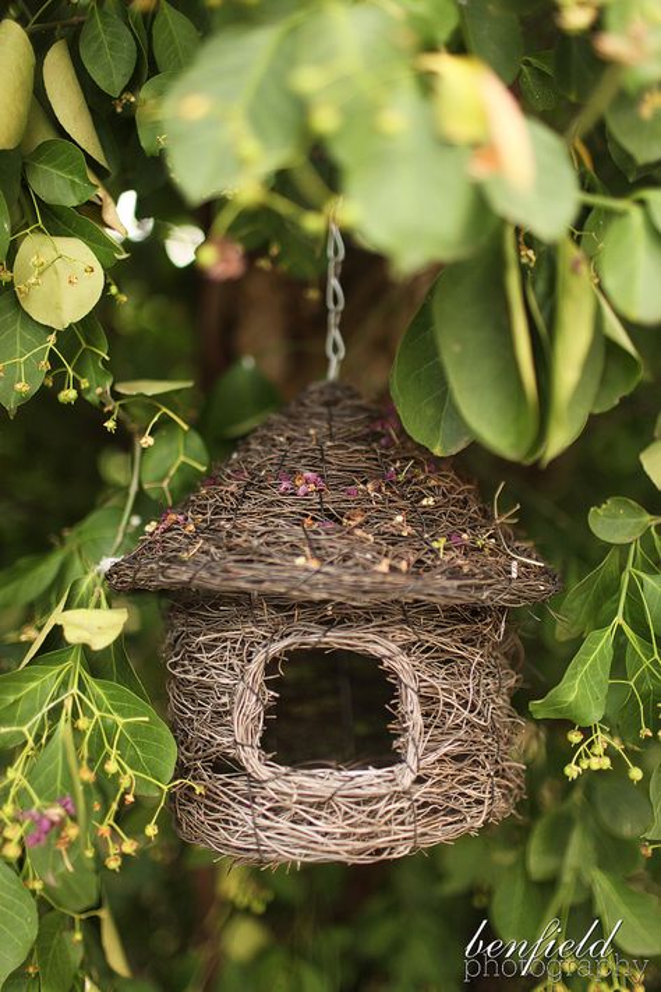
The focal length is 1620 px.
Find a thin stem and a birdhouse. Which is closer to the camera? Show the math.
Thin stem: pixel (128, 496), depth ≈ 83.0 cm
Birdhouse: pixel (339, 642), depth ≈ 70.5 cm
Compare the depths: 70.5 < 83.0
Closer: birdhouse
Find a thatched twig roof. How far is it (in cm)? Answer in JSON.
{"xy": [338, 521], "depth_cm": 70.1}
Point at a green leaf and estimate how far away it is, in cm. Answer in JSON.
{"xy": [484, 355], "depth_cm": 61.7}
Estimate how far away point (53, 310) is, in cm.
72.3
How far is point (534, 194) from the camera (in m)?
0.553
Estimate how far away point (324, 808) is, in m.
0.697
